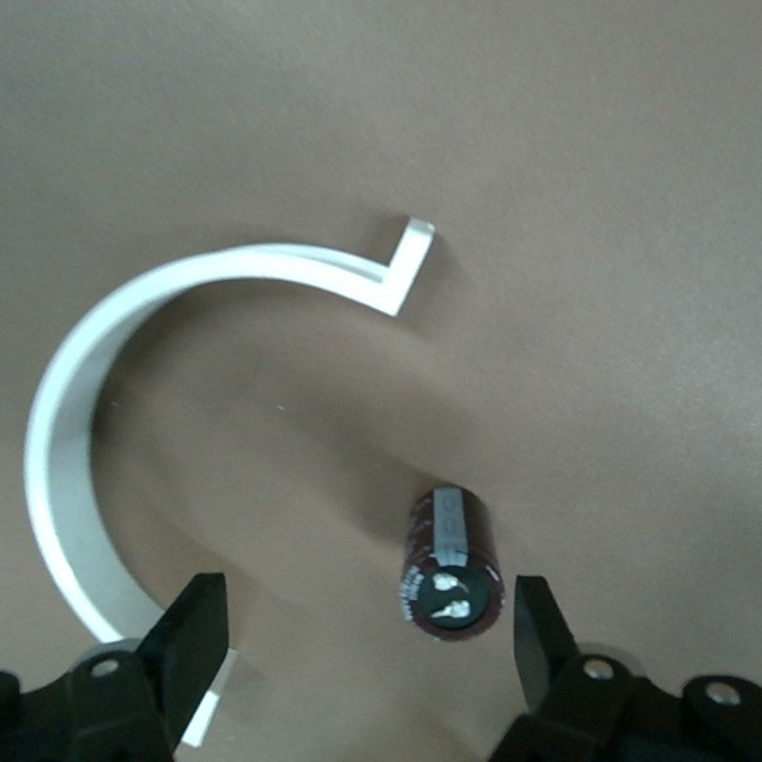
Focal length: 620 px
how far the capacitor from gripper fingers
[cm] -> 2.4 centimetres
